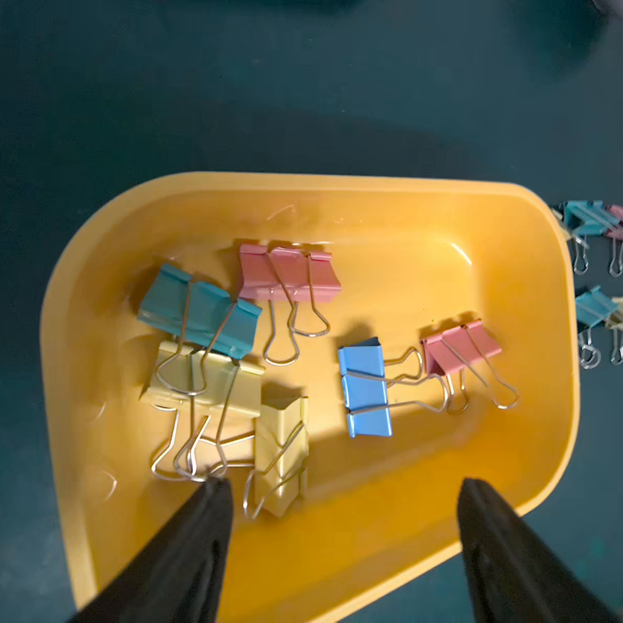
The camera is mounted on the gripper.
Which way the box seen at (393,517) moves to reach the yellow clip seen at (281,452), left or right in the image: left.
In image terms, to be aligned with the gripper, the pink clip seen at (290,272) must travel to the right.
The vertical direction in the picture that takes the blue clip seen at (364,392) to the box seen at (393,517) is down.
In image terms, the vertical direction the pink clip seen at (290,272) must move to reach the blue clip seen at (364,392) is down.
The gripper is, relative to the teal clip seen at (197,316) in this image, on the right.
